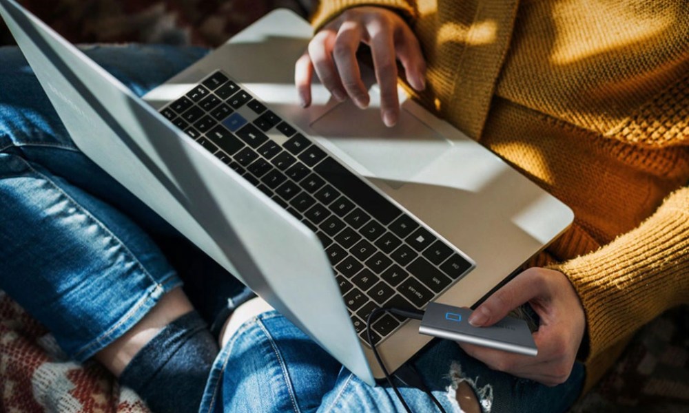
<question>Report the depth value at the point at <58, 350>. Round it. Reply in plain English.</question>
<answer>Around 94 centimeters.</answer>
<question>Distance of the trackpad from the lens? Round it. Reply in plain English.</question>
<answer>It's 90 centimeters away.</answer>
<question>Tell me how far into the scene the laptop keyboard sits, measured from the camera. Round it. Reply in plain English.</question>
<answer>Around 86 centimeters.</answer>
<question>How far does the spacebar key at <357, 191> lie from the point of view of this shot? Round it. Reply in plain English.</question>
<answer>Somewhere near 86 centimeters.</answer>
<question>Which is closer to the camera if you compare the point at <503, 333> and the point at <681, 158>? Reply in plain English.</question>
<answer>The point at <503, 333> is nearer.</answer>
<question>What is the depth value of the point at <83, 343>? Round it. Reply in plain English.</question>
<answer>90 centimeters, roughly.</answer>
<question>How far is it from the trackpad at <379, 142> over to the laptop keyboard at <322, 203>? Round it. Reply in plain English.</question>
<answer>About 8 centimeters.</answer>
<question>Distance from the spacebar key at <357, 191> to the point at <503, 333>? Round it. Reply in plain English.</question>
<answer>About 18 centimeters apart.</answer>
